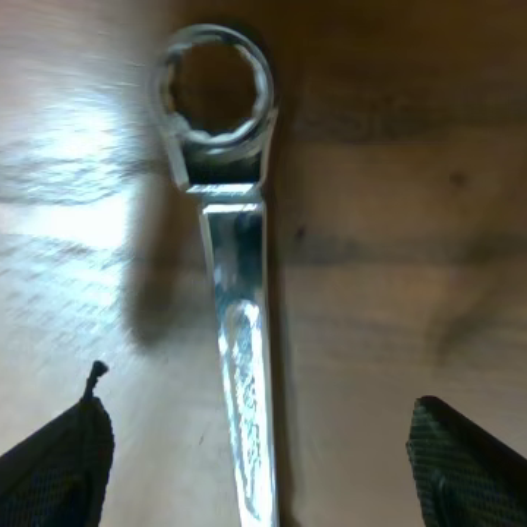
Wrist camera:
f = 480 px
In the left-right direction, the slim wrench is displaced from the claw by 0.006 m left.
